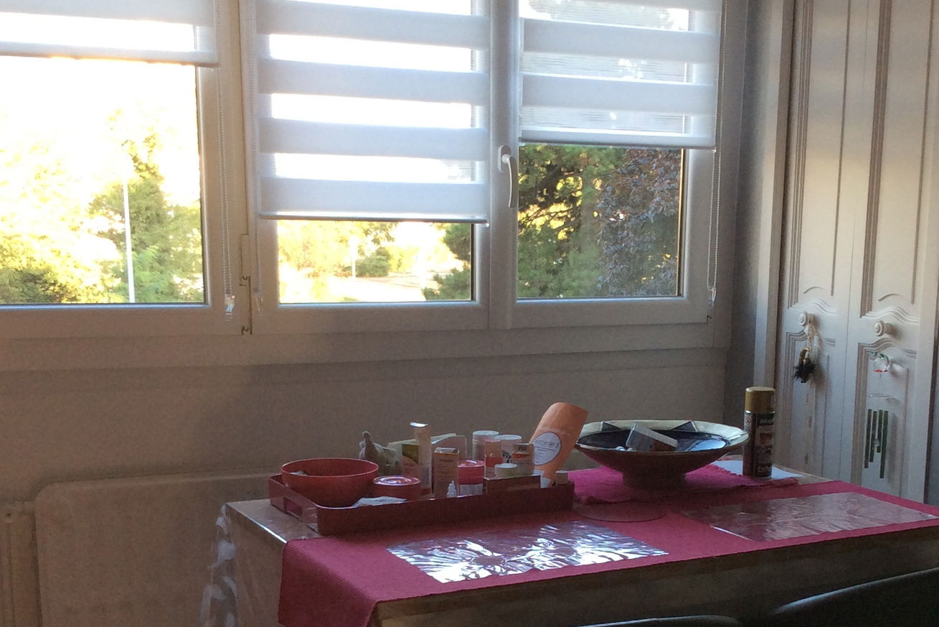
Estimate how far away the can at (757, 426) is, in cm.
324.7
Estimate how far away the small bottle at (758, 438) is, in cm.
324.7
